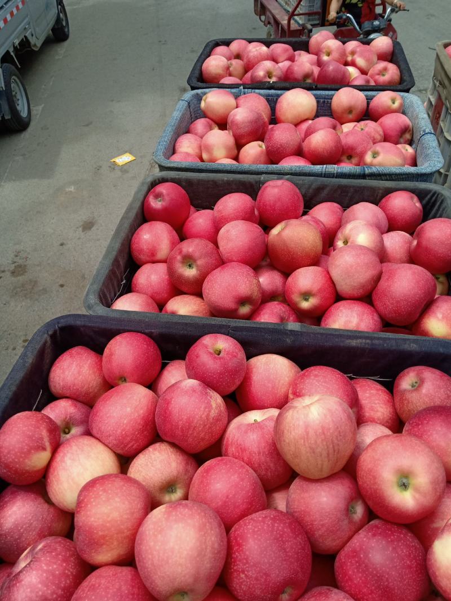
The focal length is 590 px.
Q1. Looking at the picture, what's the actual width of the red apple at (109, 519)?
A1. 6.8 cm

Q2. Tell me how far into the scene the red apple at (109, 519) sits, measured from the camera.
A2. 60.3 cm

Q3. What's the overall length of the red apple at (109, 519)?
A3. 9.9 cm

